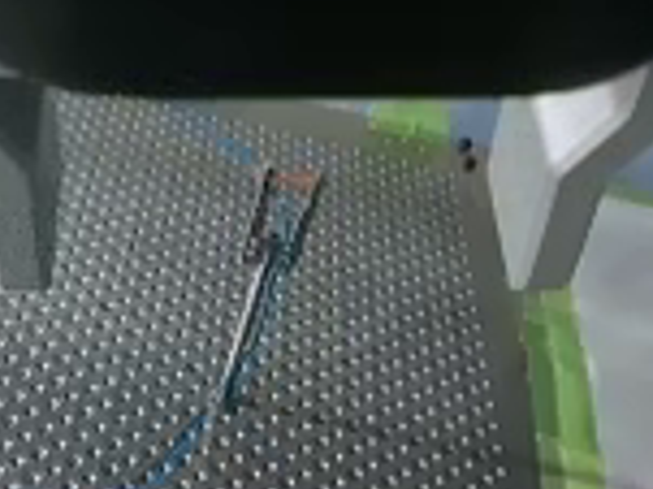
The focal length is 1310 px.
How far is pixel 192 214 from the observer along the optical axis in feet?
3.070

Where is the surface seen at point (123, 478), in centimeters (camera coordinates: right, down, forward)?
(-11.1, 12.8, 71.3)

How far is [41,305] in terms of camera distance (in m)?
0.807

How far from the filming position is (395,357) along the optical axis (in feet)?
2.853

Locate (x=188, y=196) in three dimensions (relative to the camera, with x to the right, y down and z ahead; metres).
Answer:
(-0.101, -0.035, 0.955)

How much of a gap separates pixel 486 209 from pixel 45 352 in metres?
0.418

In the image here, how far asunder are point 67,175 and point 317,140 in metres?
0.233

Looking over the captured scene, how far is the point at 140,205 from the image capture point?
928mm

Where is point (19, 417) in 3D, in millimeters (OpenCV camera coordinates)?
(-172, 97, 725)

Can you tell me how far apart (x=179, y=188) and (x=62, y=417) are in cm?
26.7

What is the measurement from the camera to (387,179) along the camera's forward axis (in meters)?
1.054

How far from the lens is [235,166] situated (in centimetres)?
100.8

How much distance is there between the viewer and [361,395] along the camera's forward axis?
32.63 inches

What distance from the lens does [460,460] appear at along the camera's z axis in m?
0.806

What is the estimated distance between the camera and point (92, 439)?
2.395 feet
